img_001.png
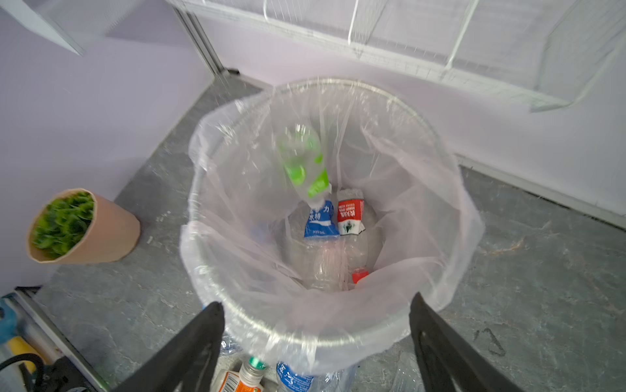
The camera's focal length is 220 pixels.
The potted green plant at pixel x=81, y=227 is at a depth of 17 inches.
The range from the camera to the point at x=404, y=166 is 9 inches.
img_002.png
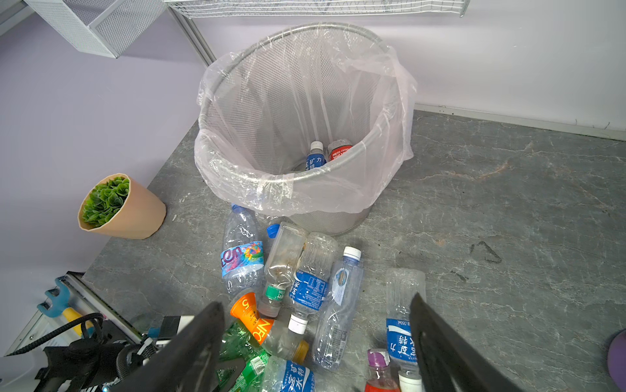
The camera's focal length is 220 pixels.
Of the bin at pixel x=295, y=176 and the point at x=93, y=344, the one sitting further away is the point at x=93, y=344.
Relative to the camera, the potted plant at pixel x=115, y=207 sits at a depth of 20 inches.
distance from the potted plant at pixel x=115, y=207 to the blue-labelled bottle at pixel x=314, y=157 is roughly 19 inches
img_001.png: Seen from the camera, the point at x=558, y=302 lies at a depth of 15 inches.
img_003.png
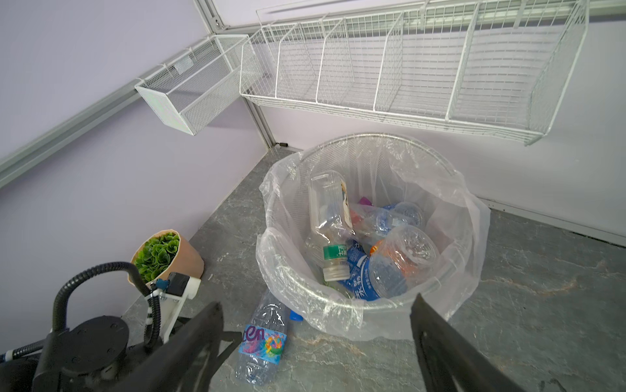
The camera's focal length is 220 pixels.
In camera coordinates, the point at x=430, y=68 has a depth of 17 inches.
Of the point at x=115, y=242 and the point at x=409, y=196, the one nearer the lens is the point at x=409, y=196.
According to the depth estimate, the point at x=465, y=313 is 17 inches from the camera.
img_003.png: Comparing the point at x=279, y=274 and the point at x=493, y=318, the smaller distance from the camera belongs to the point at x=279, y=274.
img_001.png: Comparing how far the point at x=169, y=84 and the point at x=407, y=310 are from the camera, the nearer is the point at x=407, y=310.
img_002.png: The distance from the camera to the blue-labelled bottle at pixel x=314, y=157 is 20 inches.
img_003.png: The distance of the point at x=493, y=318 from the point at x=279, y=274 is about 17 inches.
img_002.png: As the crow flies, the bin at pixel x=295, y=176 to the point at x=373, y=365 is 12 inches.
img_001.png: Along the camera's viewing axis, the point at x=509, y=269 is 16 inches out.
